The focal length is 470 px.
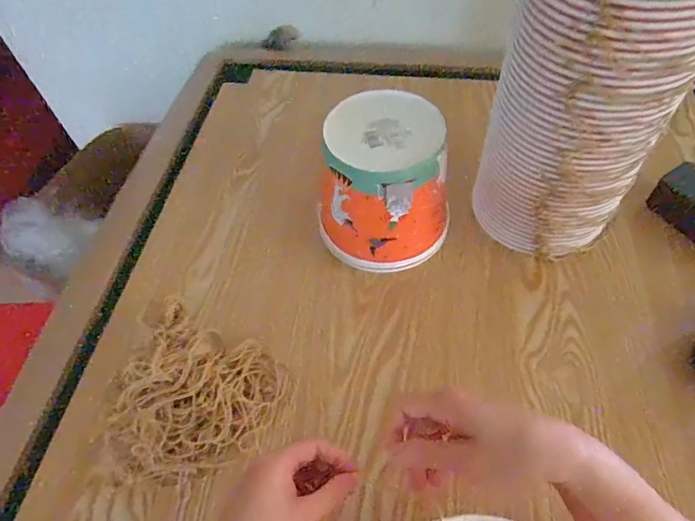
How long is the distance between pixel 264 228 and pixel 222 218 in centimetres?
5.7

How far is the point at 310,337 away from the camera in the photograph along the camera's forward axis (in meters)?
0.52

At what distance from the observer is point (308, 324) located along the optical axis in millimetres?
526

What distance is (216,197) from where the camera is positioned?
2.066 feet

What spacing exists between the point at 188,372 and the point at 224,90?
49.9 cm

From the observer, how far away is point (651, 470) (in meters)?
0.42

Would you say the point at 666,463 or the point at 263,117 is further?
the point at 263,117

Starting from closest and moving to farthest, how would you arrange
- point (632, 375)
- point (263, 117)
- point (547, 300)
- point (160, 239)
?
point (632, 375) → point (547, 300) → point (160, 239) → point (263, 117)

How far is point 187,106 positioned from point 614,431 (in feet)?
2.59

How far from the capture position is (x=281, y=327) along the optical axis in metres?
0.53

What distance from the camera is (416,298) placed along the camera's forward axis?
0.54 meters

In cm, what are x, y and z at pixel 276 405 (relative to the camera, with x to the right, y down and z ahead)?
(-7.1, 14.5, 47.1)

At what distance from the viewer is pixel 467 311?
0.52 meters

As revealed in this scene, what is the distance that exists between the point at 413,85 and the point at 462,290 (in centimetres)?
41.0

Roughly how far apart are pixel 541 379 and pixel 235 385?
30.8 cm

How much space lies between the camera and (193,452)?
432mm

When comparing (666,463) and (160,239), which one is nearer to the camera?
(666,463)

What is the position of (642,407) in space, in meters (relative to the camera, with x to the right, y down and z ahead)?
(0.292, 0.146, 0.456)

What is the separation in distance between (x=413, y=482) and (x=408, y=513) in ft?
0.08

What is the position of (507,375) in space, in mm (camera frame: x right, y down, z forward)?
(166, 119, 479)

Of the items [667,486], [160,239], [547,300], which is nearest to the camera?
[667,486]

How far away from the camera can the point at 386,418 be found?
18.19 inches
